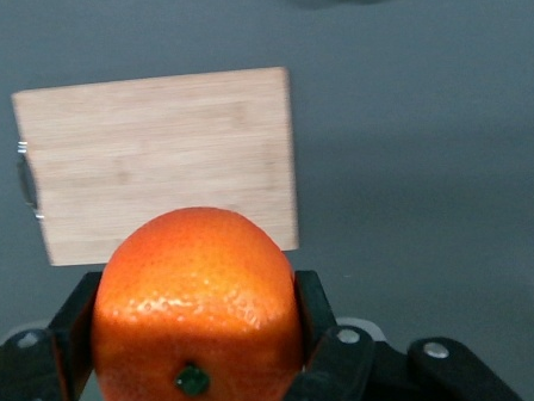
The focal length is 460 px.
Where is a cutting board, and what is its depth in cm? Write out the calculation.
Pixel: (123, 154)
Opposite edges: (32, 176), (292, 158)
Apparent size = sqrt((292 - 32)^2 + (176 - 158)^2) = 261 px
Real size: about 33.2 cm
Distance from the camera = focal length * real size / apparent size = 460 * 33.2 / 261 = 58.5 cm
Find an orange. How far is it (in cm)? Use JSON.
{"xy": [197, 334], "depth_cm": 13.1}
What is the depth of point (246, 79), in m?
0.547
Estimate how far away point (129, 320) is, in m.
0.133
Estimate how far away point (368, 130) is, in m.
0.575
